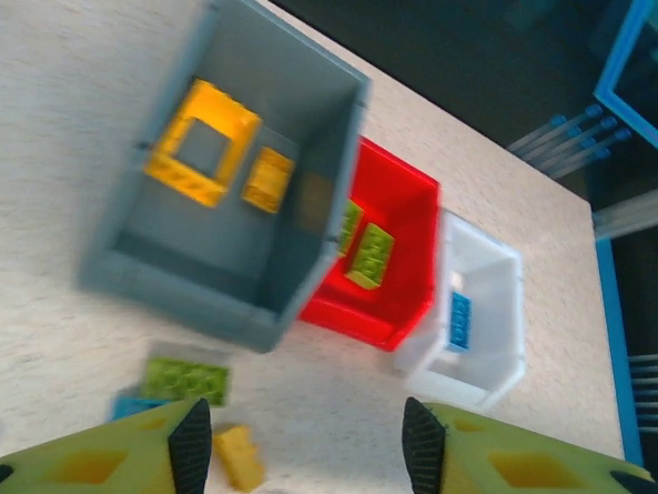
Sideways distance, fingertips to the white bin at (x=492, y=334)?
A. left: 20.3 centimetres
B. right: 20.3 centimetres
B
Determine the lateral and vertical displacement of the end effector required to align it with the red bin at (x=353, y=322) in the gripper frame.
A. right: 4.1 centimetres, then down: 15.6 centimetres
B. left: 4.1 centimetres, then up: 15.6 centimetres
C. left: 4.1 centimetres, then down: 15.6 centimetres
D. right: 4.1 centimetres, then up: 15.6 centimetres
A
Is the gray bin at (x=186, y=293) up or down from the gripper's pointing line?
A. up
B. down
B
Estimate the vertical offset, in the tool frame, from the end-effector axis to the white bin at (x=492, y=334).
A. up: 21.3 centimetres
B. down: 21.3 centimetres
B
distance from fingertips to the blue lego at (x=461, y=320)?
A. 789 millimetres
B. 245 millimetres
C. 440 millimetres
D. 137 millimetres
C
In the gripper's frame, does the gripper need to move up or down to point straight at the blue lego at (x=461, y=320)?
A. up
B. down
B
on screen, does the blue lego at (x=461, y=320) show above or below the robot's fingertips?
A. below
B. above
B
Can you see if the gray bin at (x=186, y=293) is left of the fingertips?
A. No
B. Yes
B
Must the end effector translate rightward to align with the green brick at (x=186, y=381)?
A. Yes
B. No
B
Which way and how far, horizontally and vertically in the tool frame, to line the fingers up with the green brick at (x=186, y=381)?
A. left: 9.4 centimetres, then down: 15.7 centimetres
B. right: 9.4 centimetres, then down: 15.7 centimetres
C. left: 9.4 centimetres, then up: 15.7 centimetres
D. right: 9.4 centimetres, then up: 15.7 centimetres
A
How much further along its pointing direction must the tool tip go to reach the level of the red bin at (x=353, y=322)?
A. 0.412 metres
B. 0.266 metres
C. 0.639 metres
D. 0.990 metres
B
